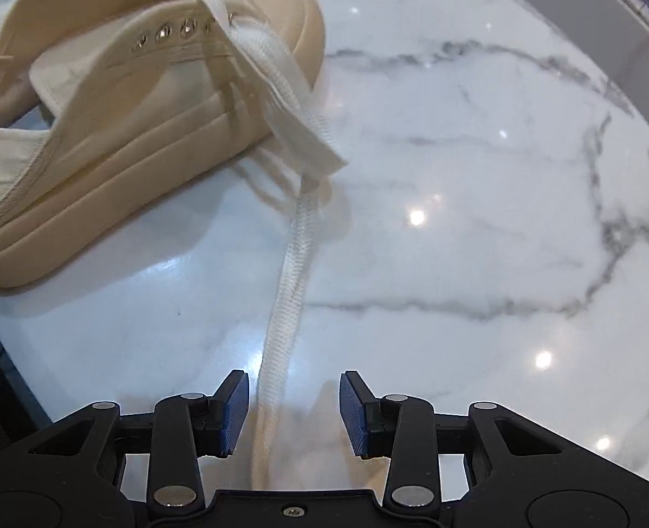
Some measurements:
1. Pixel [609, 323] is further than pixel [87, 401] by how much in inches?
3.0 inches.
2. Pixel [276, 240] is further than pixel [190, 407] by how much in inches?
4.4 inches.
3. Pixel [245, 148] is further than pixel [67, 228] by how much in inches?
2.4 inches.
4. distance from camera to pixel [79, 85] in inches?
4.4 inches.
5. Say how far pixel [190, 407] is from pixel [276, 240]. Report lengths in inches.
4.8 inches.
